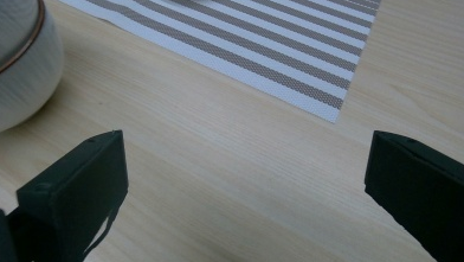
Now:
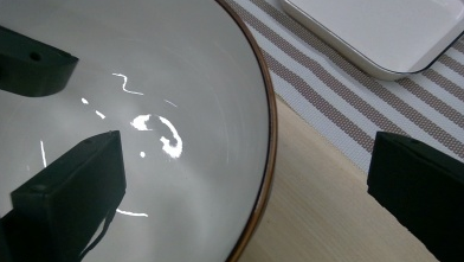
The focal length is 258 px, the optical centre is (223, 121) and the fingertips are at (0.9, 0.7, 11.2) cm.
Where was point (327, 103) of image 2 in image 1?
[160, 24]
